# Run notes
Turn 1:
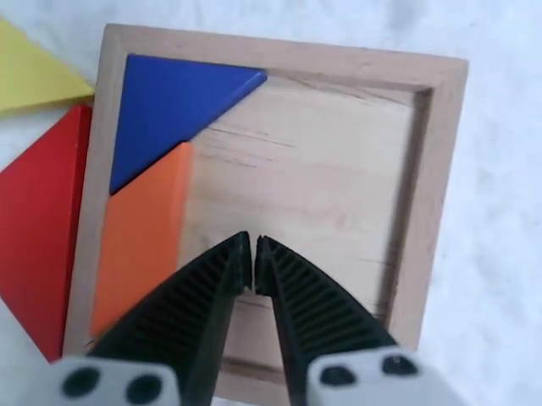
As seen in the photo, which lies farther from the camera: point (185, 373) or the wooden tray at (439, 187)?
The wooden tray at (439, 187) is the farther one.
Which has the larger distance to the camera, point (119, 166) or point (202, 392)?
Probably point (119, 166).
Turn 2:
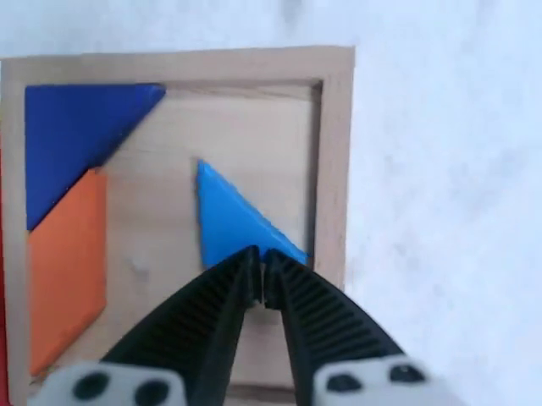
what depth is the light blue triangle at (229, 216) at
Maybe 13.2 cm.
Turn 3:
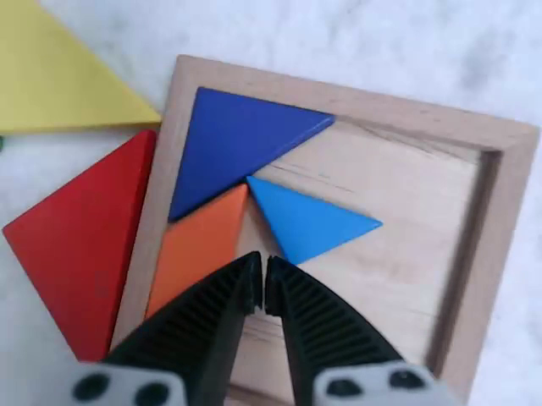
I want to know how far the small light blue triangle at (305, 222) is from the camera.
I'd estimate 13.3 cm.
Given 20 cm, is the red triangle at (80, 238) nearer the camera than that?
Yes
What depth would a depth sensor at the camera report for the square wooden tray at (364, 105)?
The camera is 12.9 cm from the square wooden tray at (364, 105).
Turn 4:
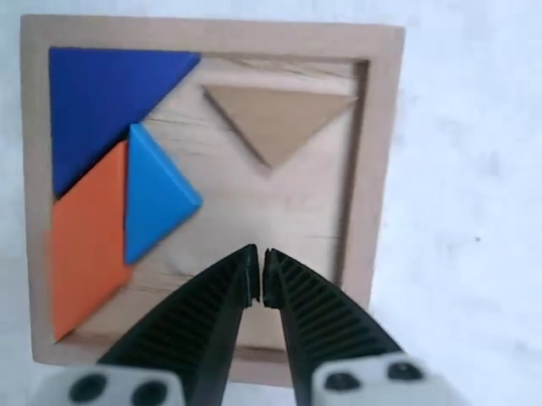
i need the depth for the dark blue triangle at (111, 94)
12.6 cm from the camera.
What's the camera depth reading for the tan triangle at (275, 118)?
Roughly 12.8 cm.
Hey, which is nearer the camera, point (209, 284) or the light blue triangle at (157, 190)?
Should be point (209, 284).
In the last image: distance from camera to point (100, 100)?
Close to 12.7 cm.
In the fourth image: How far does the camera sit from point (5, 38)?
12.8 cm.
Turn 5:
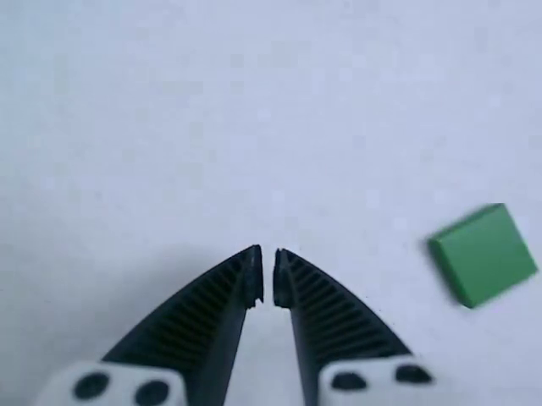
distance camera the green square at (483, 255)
17.9 cm from the camera.
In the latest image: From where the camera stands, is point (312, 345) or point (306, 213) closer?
Pretty sure it's point (312, 345).
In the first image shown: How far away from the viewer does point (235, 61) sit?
It's 13.5 cm away.
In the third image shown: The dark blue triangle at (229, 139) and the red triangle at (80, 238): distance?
Estimated: 6.6 cm.
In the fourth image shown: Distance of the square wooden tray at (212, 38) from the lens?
I'd say 12.5 cm.
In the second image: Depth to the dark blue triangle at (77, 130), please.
It's roughly 13.4 cm from the lens.
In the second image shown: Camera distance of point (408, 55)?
The depth is 12.5 cm.
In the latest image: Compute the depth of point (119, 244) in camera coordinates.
Its depth is about 16.6 cm.
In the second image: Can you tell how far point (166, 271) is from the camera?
I'd estimate 13.9 cm.
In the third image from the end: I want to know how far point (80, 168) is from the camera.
14.3 cm or so.
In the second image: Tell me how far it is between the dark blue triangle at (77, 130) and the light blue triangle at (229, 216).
About 6.1 cm, straight-line.
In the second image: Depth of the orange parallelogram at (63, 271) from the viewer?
About 13.7 cm from the camera.
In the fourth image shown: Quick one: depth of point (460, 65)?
Its depth is about 12.4 cm.
